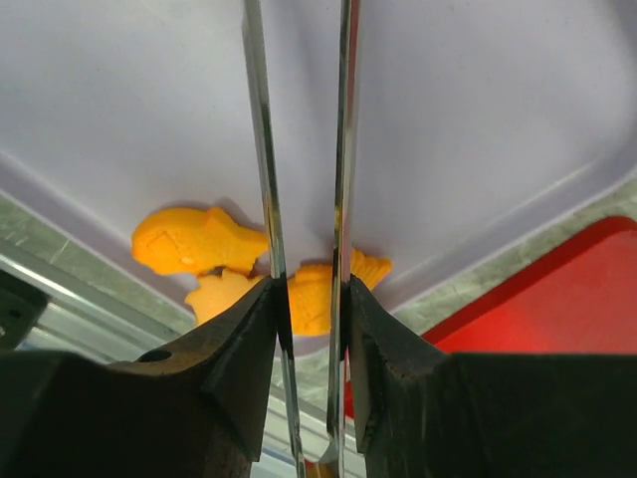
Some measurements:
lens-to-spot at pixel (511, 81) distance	140 mm.
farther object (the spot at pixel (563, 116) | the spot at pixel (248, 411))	The spot at pixel (563, 116).
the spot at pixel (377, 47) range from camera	135 mm.
